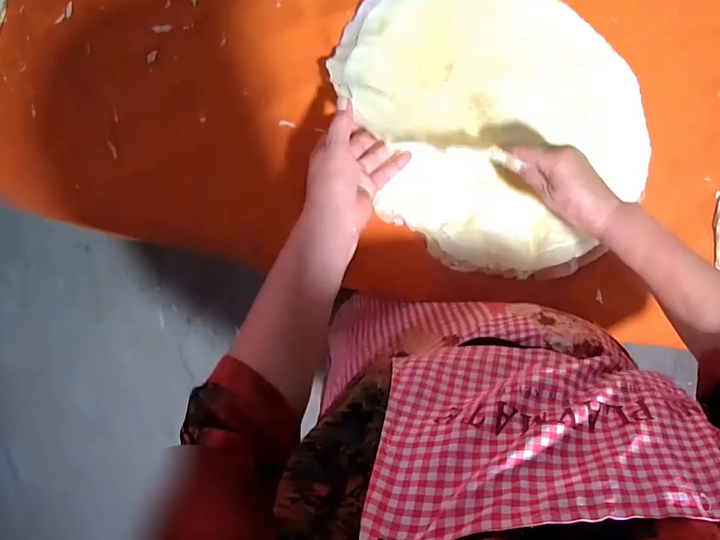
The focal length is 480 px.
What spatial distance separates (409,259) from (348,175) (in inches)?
6.70

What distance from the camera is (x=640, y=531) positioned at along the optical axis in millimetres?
168

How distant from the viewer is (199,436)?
1.128 feet

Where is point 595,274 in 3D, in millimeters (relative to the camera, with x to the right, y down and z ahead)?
(312, 9, 580)

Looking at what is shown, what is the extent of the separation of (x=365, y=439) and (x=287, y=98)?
0.416 m

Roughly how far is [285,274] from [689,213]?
1.900 ft

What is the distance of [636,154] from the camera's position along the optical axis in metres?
0.544

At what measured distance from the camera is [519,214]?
0.591 metres

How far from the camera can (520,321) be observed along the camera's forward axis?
417 mm

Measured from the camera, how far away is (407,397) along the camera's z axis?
29.9 cm

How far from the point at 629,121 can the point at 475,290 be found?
0.313 m

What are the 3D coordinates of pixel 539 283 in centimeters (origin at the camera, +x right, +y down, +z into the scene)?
(22.7, 1.9, 57.6)

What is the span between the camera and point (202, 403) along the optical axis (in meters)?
0.370

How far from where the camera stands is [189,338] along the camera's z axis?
1320mm

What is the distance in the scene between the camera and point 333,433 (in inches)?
11.29

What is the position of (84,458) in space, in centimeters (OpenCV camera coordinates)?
(-107.7, 70.7, 148.2)
